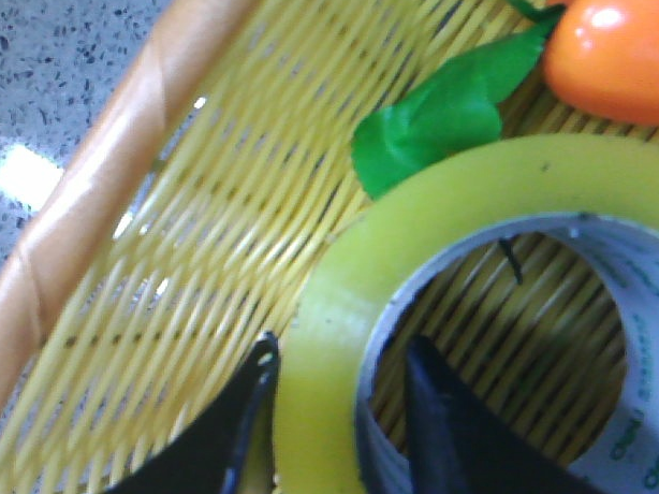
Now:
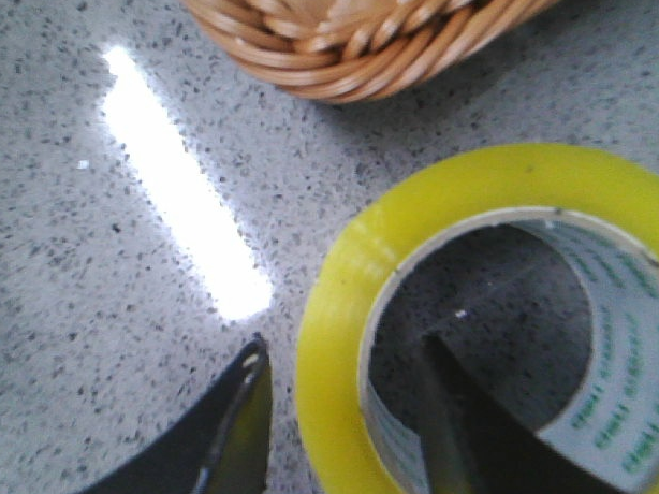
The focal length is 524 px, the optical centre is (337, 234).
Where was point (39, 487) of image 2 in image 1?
out of view
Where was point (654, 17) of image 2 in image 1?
out of view
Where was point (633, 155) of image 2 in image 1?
out of view
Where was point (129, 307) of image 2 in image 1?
out of view
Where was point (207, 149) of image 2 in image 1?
out of view
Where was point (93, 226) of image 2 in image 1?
out of view
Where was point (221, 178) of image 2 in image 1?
out of view
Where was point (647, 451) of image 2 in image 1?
out of view
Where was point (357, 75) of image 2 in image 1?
out of view
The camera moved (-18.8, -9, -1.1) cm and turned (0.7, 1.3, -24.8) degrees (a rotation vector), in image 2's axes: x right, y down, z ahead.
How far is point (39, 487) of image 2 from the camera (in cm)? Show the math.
In image 1: out of view, so can't triangulate
Estimated depth ≈ 17.2 cm
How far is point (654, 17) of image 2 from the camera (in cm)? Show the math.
In image 1: out of view, so can't triangulate
Estimated depth ≈ 16.8 cm
